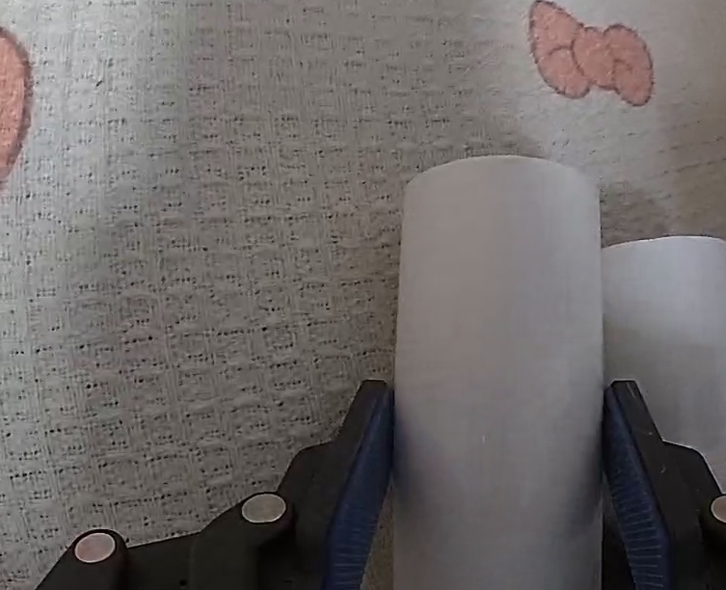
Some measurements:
depth at pixel (145, 489): 11.5 cm
line length pixel (625, 230) to pixel (243, 144): 11.5 cm
relative depth pixel (625, 230) wrt pixel (243, 144): 3.4 cm
pixel (502, 488) observed depth: 10.1 cm
pixel (502, 488) to pixel (145, 489) straight line: 7.3 cm
pixel (679, 17) rearward offset from pixel (580, 258): 9.1 cm
lens-to-pixel (449, 256) distance: 10.9 cm
